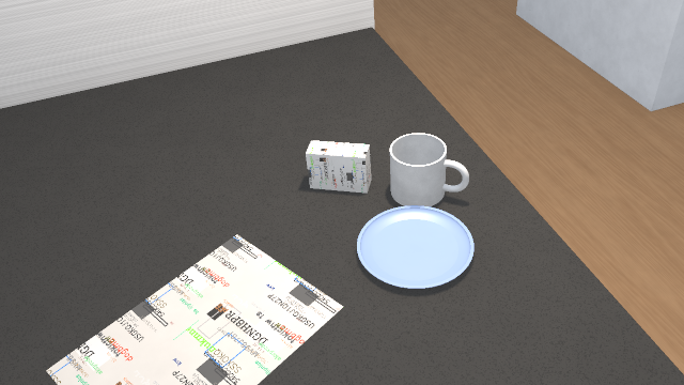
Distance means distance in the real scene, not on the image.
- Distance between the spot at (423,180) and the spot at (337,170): 13.4 centimetres
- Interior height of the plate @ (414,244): 0.8 centimetres
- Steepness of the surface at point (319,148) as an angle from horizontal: 1 deg
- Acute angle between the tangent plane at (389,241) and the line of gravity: 90 deg
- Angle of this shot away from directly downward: 50 deg
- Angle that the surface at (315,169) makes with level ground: 90 deg
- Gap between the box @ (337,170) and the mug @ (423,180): 3.4 centimetres
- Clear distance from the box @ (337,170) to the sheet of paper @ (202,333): 13.9 centimetres
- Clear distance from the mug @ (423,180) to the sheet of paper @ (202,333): 19.6 centimetres
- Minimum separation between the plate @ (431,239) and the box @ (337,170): 5.9 centimetres
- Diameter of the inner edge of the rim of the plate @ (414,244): 14.8 centimetres
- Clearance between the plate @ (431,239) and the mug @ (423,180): 0.6 centimetres
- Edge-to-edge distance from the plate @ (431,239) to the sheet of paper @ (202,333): 5.7 centimetres
